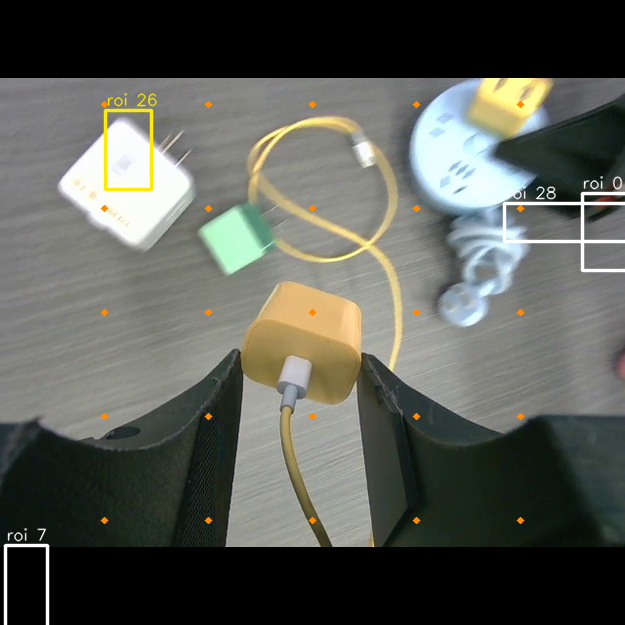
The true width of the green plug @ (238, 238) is 4.7 cm.
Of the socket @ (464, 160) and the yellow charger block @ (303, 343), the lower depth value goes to the yellow charger block.
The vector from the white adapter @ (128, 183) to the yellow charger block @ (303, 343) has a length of 17.4 cm.
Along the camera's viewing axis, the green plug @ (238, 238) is 28.0 cm out.
